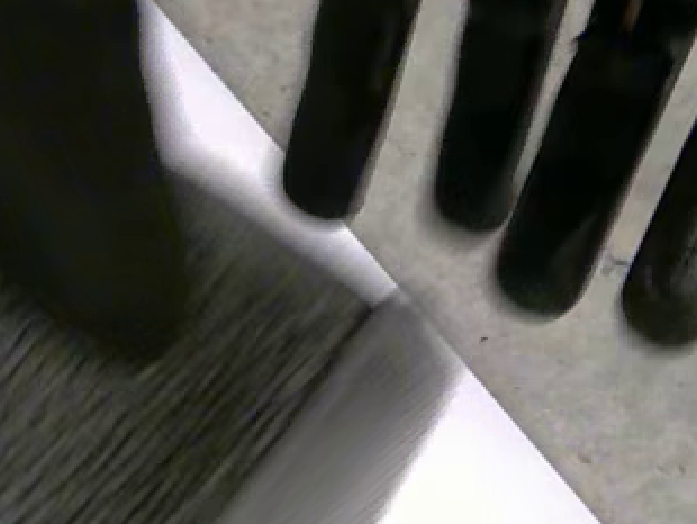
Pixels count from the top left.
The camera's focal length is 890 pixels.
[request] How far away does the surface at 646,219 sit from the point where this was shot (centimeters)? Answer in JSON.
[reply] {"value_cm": 48.8}
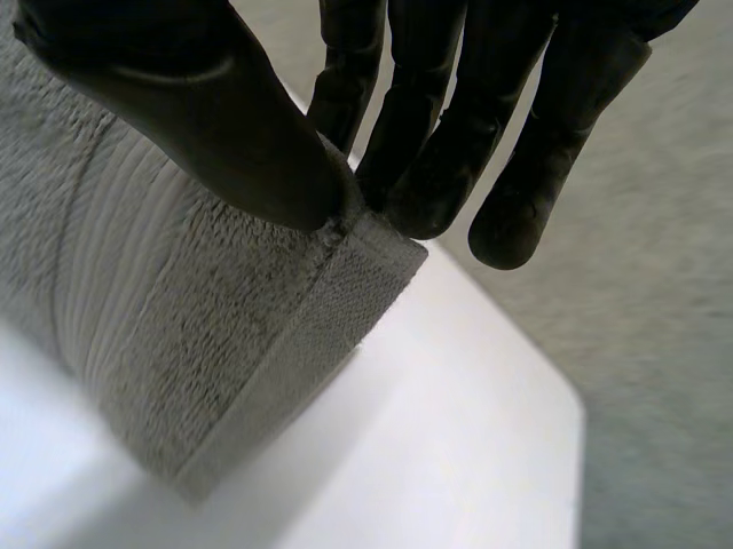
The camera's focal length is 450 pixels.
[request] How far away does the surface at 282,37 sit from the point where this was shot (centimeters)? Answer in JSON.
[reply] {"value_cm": 74.8}
